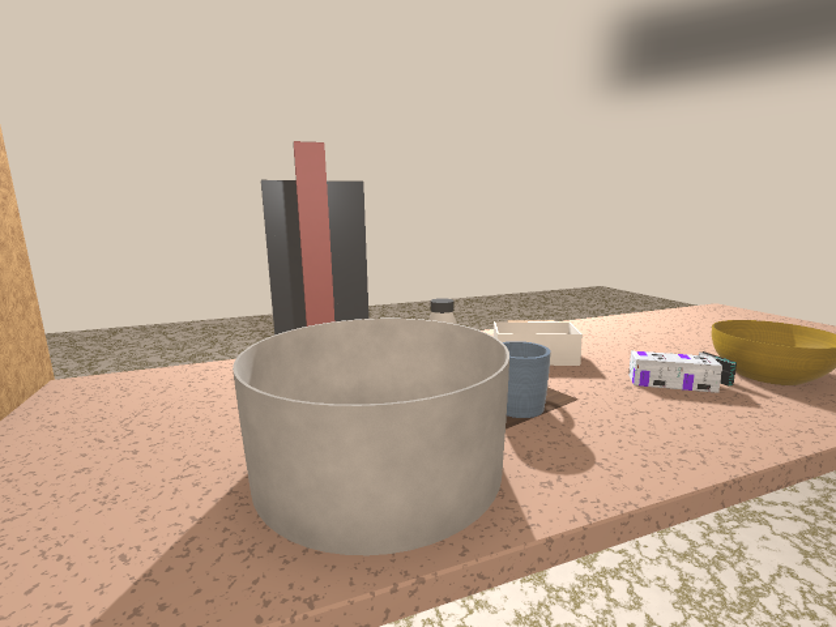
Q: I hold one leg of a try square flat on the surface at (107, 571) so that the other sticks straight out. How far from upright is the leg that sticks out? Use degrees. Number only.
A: 0
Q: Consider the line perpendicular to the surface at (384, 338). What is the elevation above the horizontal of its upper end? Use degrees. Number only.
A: 1
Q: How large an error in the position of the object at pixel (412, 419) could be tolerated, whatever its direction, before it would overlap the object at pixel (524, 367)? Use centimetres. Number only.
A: 5.1
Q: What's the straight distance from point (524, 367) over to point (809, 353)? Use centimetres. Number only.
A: 39.2
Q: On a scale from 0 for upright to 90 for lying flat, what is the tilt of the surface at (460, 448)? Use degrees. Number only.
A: 1
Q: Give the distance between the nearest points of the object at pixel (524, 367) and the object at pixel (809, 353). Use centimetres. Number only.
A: 27.9
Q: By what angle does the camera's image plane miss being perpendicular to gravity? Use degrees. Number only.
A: 77
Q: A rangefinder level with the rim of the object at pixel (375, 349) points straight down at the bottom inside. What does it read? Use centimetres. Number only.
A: 11.5
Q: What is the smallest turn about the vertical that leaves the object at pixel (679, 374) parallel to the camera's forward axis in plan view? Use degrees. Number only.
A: 74
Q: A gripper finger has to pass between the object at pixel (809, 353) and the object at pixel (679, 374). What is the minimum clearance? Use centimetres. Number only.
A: 3.4
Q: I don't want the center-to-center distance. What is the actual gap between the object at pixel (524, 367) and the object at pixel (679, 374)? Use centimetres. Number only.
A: 13.4
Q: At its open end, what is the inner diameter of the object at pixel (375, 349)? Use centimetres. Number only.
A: 24.4
